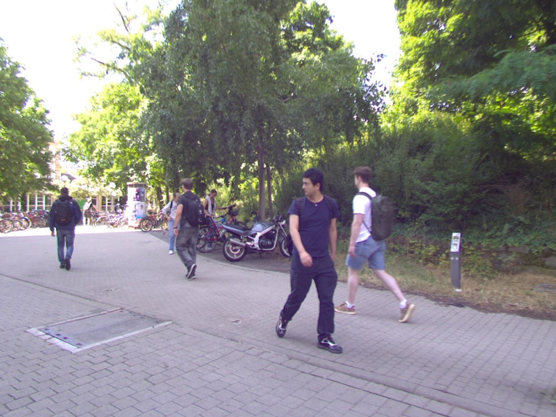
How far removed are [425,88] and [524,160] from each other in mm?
3968

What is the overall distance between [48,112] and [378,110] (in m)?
47.8

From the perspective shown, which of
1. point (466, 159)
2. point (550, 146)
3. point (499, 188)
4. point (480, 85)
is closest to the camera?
point (480, 85)

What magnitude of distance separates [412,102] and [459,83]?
50.3 ft

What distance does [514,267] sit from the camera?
6.98 m

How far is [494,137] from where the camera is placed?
27.4ft

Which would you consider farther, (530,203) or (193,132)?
(193,132)

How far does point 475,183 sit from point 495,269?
1633 millimetres

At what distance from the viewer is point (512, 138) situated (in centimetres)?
799

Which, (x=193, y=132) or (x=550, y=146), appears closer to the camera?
(x=550, y=146)

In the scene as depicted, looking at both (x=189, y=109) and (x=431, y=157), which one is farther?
(x=189, y=109)

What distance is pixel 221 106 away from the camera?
9.63 meters

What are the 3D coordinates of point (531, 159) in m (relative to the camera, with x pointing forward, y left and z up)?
(8.84, -5.28, 1.01)

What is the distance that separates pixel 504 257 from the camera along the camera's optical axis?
23.5ft

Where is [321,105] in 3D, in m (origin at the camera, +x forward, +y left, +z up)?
(9.87, -1.03, 2.38)

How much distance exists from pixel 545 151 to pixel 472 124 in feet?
5.94

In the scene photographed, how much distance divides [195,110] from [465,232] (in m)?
7.27

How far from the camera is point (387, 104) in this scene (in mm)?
10356

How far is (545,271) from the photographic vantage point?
659cm

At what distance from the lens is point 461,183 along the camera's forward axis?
780 cm

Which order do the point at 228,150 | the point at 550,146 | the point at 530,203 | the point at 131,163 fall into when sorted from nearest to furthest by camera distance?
1. the point at 530,203
2. the point at 550,146
3. the point at 228,150
4. the point at 131,163

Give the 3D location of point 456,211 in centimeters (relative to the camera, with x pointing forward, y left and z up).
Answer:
(798, -337, -5)

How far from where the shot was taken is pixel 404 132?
1166cm
